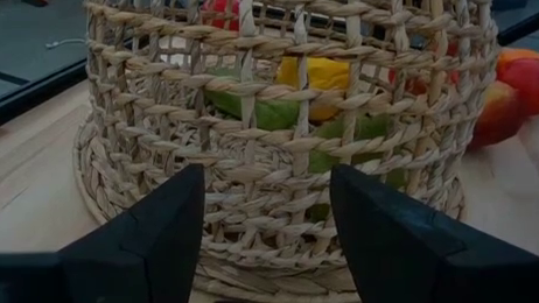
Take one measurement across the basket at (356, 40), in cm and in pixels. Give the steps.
Physical span ≈ 25.4 cm
Edge pixels: (91, 105), (482, 105)
Span in pixels = 482 − 91 = 391 px
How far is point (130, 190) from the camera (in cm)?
25.1
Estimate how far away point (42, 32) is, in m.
3.061
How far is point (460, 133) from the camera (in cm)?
23.2
